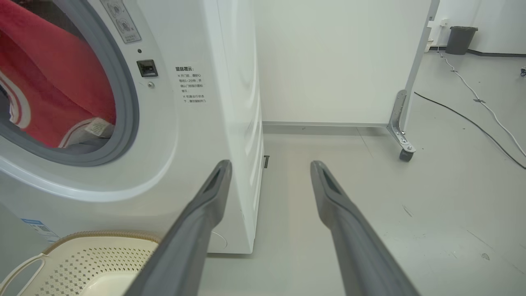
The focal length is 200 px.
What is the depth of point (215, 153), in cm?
29.6
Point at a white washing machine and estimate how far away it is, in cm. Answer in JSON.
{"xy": [121, 184], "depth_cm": 37.0}
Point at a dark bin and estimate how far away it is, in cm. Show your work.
Location: (462, 33)
Endpoints: (449, 37), (470, 42)
Size in the image = sqrt((470 - 449)^2 + (42 - 37)^2) = 22 px
True size: about 21.0 cm
Distance from the camera = focal length * true size / size in the image = 200 * 21.0 / 22 = 190.9 cm
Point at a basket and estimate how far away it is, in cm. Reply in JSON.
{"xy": [93, 261], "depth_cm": 44.1}
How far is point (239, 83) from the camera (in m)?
0.341
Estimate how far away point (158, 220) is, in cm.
40.0
